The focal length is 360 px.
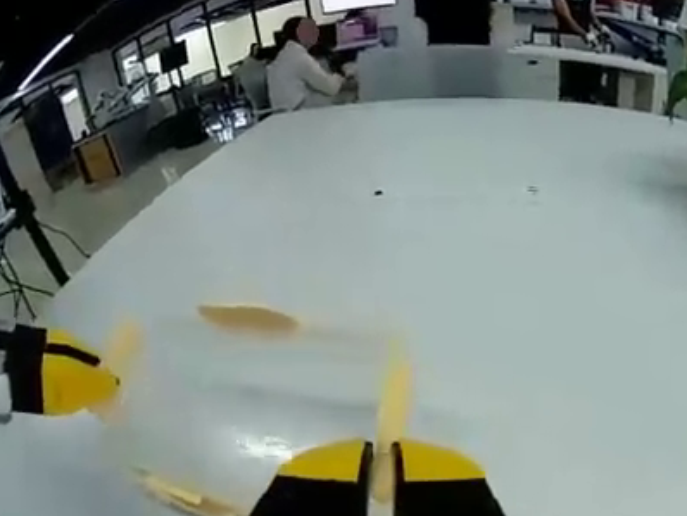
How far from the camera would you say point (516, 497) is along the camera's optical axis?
15.7cm

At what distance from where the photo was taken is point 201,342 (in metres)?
0.317

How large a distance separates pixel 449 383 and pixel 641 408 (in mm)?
144

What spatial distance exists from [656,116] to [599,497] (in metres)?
1.049

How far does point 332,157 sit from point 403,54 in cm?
50.5

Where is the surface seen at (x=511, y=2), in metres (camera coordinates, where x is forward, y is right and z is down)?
(3.227, 1.933, -3.114)

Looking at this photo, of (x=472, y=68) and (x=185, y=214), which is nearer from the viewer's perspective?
(x=185, y=214)

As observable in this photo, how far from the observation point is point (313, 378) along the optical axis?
0.841 ft

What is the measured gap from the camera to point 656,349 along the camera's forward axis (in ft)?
0.655

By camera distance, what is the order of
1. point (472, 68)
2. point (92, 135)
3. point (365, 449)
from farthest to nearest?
point (92, 135) > point (472, 68) > point (365, 449)

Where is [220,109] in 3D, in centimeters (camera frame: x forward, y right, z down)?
(446.6, -171.1, -200.7)

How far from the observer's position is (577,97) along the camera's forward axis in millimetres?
2686

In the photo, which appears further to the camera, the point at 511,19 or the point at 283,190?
the point at 511,19

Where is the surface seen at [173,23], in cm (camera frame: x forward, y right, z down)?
(443.8, -279.8, -370.4)

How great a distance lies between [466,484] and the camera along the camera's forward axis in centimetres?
7.5

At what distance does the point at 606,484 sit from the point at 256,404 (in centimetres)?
23.8

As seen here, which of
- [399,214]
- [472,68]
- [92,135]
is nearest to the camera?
[399,214]

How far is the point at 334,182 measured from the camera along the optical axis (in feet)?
1.805

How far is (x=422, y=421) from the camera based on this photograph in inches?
8.49

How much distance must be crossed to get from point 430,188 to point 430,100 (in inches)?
22.62

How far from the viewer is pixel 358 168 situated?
1.895 ft

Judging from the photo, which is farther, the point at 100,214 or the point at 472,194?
the point at 100,214

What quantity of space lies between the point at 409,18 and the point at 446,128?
4023 mm
